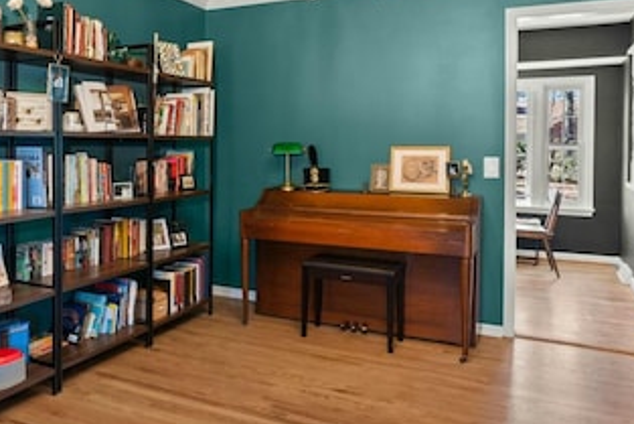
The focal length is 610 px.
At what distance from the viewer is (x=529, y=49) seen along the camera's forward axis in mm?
7275

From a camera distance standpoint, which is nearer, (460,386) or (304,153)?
(460,386)

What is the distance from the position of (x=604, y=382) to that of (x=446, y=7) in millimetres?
2514

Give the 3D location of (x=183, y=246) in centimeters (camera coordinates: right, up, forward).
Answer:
(-96, -24, 422)

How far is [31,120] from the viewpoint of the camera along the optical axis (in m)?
2.81

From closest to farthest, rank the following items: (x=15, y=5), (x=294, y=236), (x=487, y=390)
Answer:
(x=15, y=5)
(x=487, y=390)
(x=294, y=236)

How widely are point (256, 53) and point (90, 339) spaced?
2.59 metres

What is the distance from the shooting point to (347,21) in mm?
4586

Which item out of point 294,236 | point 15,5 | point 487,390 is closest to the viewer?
point 15,5

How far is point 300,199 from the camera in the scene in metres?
4.45

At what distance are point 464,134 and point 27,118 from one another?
116 inches

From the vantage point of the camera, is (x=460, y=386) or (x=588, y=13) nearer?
(x=460, y=386)

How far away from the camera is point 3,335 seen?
9.50 ft

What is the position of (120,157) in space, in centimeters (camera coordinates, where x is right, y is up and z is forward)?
(-135, 37, 397)

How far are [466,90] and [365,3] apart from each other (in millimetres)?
975

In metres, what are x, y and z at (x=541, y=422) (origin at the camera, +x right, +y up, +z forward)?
(1.01, -0.96, 3.17)

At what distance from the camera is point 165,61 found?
3868 mm

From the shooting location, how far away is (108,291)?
3670 millimetres

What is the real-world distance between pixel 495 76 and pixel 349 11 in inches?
44.8

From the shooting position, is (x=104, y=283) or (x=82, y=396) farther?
(x=104, y=283)

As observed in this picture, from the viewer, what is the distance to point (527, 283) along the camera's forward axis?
20.5 ft

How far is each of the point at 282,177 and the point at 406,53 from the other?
4.32 ft

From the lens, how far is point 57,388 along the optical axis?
3009 mm
